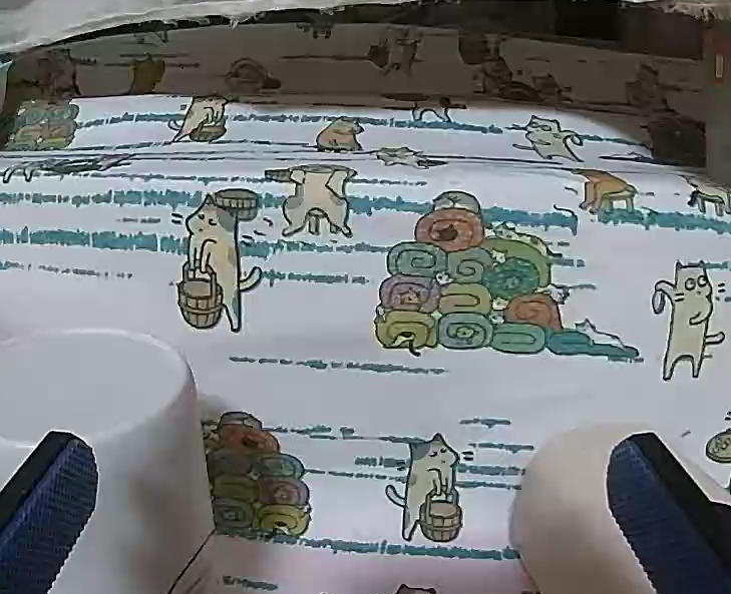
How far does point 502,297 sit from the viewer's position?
0.237m

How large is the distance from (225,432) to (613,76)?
1.038 ft

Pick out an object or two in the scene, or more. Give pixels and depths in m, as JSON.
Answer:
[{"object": "cream cup", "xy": [605, 565], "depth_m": 0.168}]

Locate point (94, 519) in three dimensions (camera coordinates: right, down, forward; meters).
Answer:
(-0.066, 0.056, 0.135)

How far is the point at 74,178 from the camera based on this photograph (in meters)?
0.230

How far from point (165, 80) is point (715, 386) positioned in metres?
0.355

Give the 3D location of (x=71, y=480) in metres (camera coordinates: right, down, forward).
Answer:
(-0.052, 0.034, 0.099)

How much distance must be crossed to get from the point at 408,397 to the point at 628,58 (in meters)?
0.274

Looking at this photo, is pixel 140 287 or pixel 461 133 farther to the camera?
pixel 461 133

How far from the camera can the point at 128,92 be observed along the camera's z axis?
1.169 feet

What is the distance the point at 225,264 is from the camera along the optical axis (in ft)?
0.770

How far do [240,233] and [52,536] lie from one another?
0.517ft

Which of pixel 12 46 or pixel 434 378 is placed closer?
pixel 434 378

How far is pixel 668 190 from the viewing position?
9.18 inches

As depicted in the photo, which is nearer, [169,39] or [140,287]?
[140,287]

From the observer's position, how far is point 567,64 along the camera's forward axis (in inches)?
14.15

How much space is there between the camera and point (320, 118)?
31.1 centimetres

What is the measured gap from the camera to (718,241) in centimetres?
23.2
